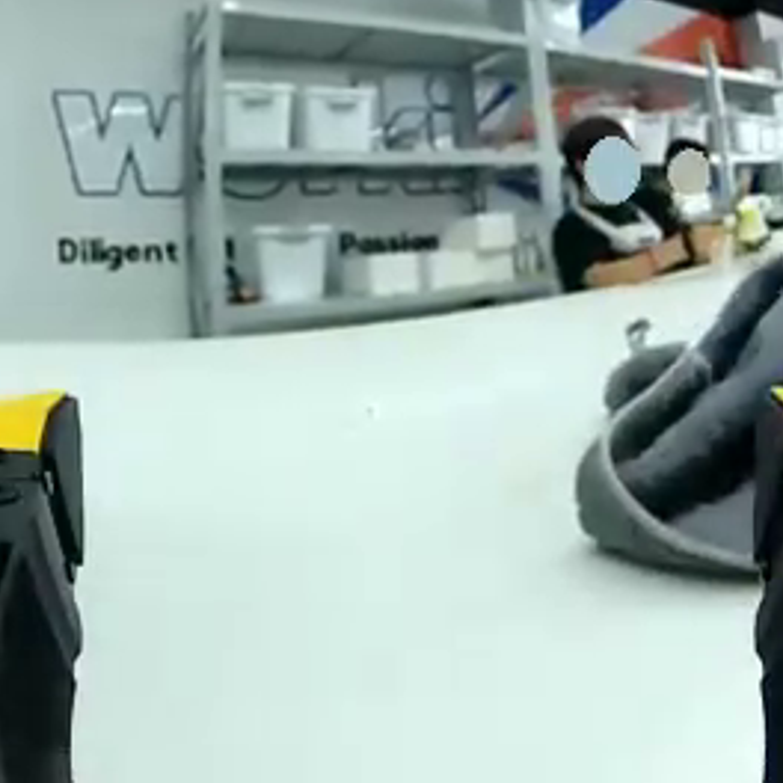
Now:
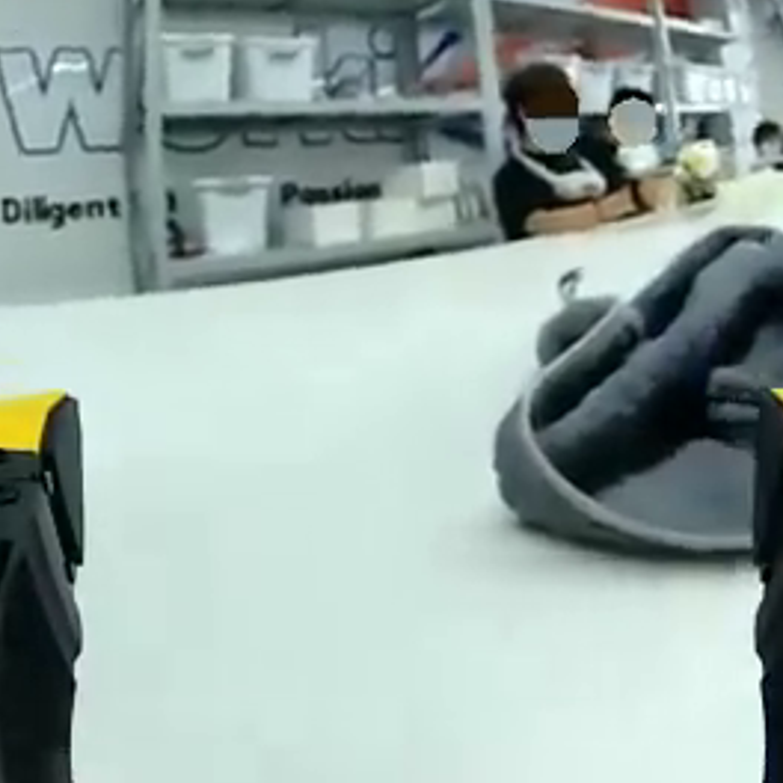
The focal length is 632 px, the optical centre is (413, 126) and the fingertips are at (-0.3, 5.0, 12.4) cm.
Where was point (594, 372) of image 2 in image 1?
[667, 412]
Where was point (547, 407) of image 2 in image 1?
[625, 444]
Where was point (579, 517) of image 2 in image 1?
[656, 543]
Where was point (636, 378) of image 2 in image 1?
[708, 419]
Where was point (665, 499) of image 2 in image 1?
[733, 525]
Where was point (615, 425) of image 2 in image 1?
[689, 463]
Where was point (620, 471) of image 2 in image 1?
[694, 501]
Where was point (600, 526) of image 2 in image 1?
[676, 551]
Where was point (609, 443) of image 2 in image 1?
[684, 478]
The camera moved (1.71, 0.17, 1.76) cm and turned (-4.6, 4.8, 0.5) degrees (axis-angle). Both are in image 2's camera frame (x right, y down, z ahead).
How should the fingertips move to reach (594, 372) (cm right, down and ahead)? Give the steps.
In image 1: (667, 412)
Lens distortion: too large to triangulate
Depth ≈ 27.0 cm
Right of the camera ≈ 8.5 cm
Down from the camera ≈ 11.5 cm
Offset = (right, down, depth) − fingertips = (8.5, 11.5, 27.0) − (-0.3, 5.0, 12.4) = (8.8, 6.5, 14.6) cm
Is that point where the fingertips would close? no
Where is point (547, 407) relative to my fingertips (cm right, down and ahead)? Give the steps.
In image 1: (625, 444)
Lens distortion: too large to triangulate
Depth ≈ 24.8 cm
Right of the camera ≈ 5.8 cm
Down from the camera ≈ 12.1 cm
Offset = (right, down, depth) − fingertips = (5.8, 12.1, 24.8) − (-0.3, 5.0, 12.4) = (6.1, 7.1, 12.4) cm
Is that point where the fingertips would close? no
